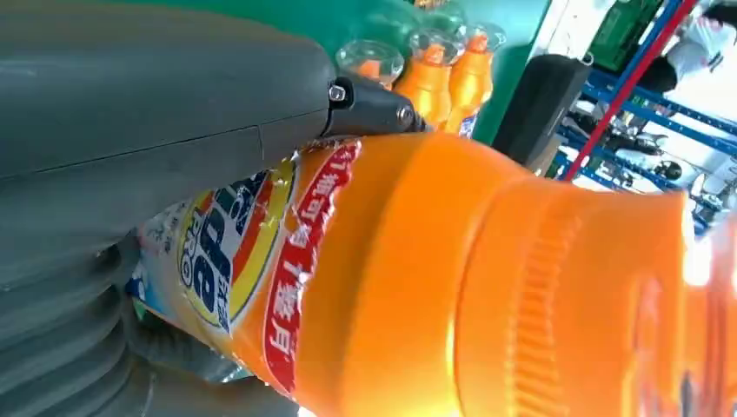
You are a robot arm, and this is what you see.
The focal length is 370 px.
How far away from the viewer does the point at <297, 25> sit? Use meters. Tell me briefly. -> The camera sees the point at <297, 25> at a depth of 0.290 meters.
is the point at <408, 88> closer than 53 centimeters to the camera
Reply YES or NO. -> YES.
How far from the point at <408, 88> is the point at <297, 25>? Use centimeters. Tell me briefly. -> Going straight from the point at <297, 25> to the point at <408, 88> covers 14.2 centimeters.
